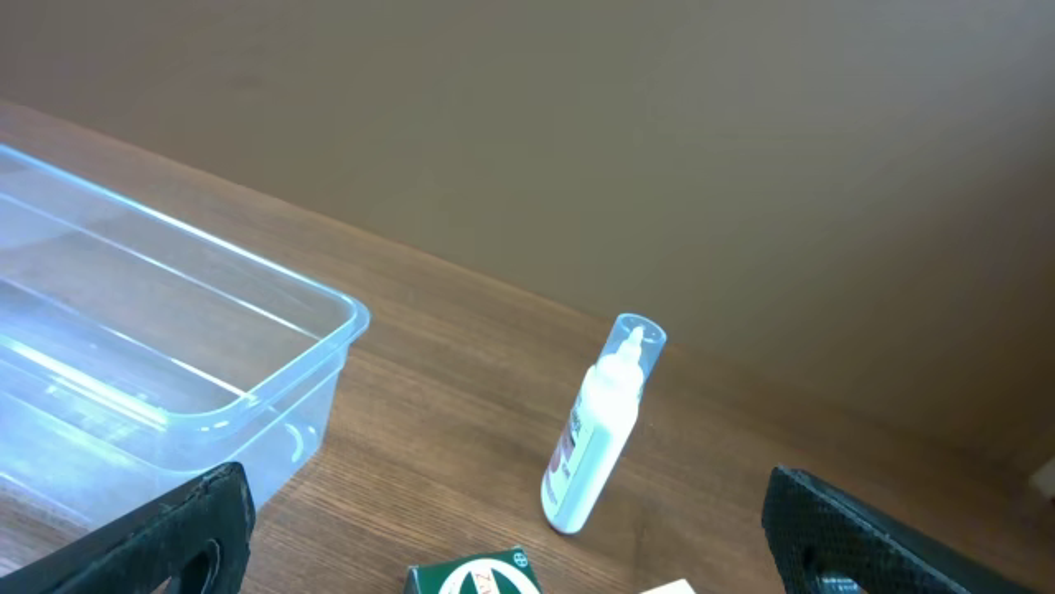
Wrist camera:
> Express, in the camera's frame, the shift needed to bring the bottle at (599, 428) to the location of the white label at (562, 469): left/right, up/down, forward/back. I need it in mm. No need to be exact.
Left 18mm / down 32mm / forward 27mm.
> Is a finger opening of 20mm too small for the bottle? (yes/no)
Yes.
